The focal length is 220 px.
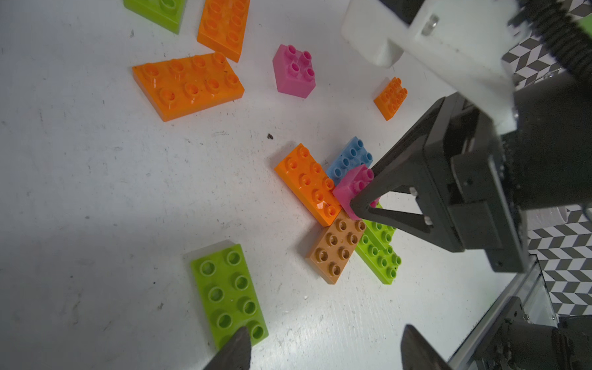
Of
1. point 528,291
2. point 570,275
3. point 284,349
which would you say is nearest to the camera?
point 284,349

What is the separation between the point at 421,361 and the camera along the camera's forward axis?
6.6 cm

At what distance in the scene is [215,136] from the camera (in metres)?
0.18

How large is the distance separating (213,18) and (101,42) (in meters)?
0.08

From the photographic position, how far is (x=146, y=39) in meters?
0.17

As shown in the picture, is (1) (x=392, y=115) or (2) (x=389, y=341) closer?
(2) (x=389, y=341)

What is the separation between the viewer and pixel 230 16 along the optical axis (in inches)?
7.84

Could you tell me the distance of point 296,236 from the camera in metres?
0.19

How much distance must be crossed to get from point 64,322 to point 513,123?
0.738ft

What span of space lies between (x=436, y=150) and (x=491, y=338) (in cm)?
34.5

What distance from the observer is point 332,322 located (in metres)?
0.18

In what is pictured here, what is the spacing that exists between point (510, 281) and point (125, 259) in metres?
0.57

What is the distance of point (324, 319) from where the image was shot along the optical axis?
0.589 ft

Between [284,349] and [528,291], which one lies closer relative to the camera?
[284,349]

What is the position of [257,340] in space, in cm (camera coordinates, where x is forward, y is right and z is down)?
(14.2, -2.5, 9.7)

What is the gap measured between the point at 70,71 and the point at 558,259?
0.83m

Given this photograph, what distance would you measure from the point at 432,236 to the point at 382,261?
0.307ft

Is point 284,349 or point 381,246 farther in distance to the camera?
point 381,246

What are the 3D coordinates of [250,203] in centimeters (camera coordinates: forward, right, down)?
(17.8, -3.4, 1.5)

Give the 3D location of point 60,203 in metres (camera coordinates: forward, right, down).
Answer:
(0.129, -0.123, 0.010)

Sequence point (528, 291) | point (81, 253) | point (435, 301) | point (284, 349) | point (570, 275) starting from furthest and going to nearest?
point (570, 275)
point (528, 291)
point (435, 301)
point (284, 349)
point (81, 253)

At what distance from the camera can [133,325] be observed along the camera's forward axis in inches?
4.97

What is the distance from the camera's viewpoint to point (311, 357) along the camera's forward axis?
0.17 m
